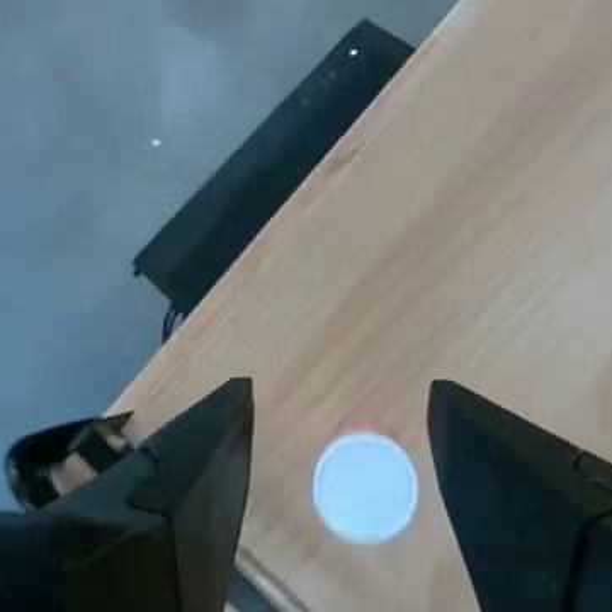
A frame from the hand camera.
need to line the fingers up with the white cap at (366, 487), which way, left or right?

For the white cap at (366, 487), it's right.

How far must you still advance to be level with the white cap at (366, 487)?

About 2.3 in, forward only.

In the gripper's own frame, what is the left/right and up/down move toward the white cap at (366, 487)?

The gripper should go 0.5 in to the right and 2.5 in down.

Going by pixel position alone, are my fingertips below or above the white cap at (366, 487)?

In the image, the fingertips are above the white cap at (366, 487).

